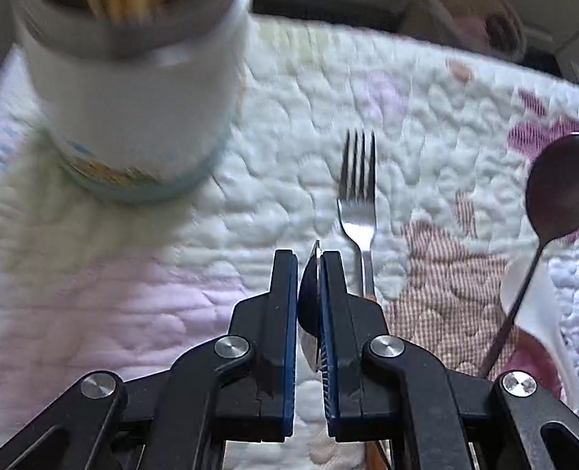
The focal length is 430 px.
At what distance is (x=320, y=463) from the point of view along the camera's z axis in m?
0.20

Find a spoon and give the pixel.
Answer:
(311, 321)

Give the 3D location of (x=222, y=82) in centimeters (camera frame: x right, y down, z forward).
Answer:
(-2.7, -6.0, 16.2)

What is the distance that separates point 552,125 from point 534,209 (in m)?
0.22

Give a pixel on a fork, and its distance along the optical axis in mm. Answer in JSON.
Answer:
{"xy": [359, 196], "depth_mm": 248}

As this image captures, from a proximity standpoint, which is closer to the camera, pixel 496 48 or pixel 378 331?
pixel 378 331

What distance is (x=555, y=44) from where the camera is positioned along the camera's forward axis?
3.358 feet

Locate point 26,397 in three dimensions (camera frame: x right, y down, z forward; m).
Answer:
(-0.128, 0.086, 0.173)

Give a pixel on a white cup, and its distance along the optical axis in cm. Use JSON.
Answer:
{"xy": [136, 71], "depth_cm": 12.0}

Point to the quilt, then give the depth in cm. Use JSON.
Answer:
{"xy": [101, 300], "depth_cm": 19.8}

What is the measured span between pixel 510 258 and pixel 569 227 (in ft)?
0.40

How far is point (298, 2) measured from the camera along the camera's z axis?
89.0 centimetres

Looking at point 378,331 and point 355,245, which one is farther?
point 355,245

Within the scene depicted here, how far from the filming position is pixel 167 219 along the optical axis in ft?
0.72

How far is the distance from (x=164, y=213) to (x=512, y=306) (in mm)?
224

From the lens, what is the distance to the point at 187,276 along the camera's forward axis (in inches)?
8.41

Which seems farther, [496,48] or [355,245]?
[496,48]

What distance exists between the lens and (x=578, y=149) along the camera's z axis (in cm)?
13.8

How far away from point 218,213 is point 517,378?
180 mm

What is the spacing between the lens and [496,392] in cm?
7.1

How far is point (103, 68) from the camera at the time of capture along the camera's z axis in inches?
4.55
